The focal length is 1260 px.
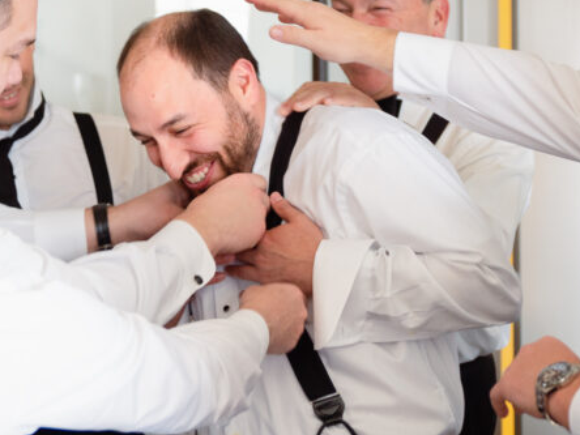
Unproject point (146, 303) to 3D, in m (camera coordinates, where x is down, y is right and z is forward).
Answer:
(0.13, -0.21, 1.88)

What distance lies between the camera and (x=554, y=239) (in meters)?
3.88

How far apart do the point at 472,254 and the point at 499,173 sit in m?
0.75

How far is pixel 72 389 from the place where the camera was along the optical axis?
1426mm

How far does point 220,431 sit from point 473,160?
1.03 m

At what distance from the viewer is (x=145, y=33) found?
7.02 ft

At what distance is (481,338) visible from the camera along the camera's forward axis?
2.87m

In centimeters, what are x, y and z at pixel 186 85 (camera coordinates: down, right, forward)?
(-22, -17, 210)

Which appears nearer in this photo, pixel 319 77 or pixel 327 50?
pixel 327 50

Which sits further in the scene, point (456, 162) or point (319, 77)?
point (319, 77)

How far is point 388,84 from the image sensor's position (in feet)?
9.54

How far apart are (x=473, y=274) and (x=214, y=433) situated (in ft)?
1.61

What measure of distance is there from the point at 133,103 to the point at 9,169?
2.96ft

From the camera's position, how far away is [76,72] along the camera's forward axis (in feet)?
12.1

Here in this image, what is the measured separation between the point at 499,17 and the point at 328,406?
2166mm

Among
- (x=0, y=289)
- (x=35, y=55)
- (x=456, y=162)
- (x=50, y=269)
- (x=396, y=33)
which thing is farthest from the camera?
(x=35, y=55)

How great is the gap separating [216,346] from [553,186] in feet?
7.73

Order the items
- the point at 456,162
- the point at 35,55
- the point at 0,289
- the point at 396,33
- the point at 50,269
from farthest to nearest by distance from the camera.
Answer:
1. the point at 35,55
2. the point at 456,162
3. the point at 396,33
4. the point at 50,269
5. the point at 0,289

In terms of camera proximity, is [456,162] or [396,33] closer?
[396,33]

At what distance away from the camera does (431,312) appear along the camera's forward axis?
6.64ft

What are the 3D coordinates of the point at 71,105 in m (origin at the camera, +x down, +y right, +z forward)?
(-0.33, -0.64, 3.68)

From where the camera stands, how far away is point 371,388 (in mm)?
2046

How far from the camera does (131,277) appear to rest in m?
1.88
